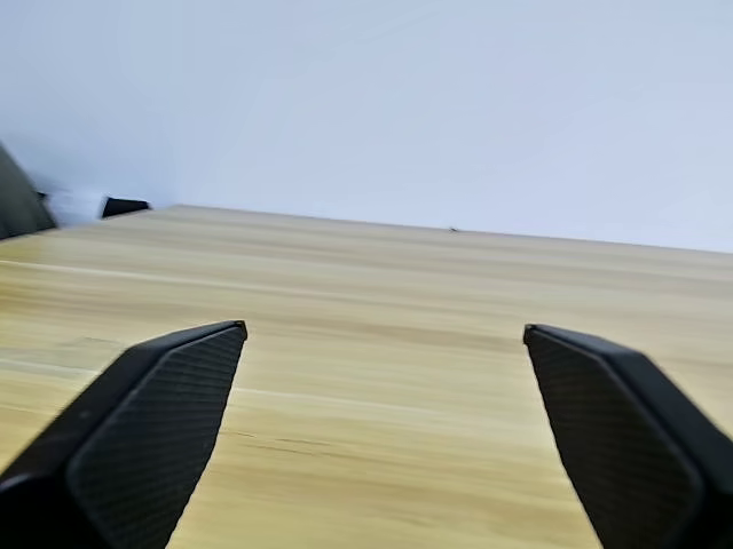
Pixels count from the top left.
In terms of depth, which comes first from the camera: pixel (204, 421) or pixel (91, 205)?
pixel (204, 421)
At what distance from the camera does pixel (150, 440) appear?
60 millimetres
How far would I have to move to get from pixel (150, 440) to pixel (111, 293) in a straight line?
388 millimetres
